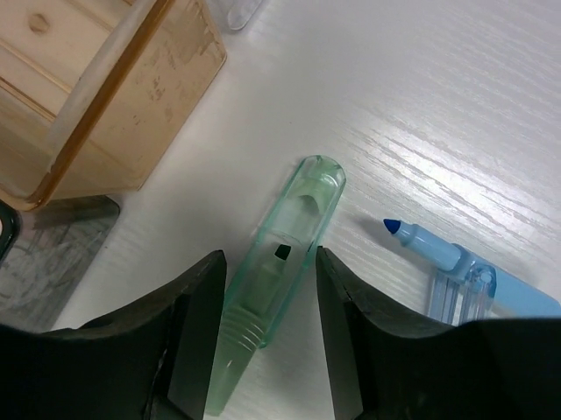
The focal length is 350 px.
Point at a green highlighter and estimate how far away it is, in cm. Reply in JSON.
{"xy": [259, 293], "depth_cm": 15.0}
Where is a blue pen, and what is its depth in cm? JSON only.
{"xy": [468, 276], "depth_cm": 12.7}
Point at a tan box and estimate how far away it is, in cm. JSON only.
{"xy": [103, 78], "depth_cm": 8.2}
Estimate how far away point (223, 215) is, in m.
0.151
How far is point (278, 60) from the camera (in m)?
0.144
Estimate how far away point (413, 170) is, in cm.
14.5
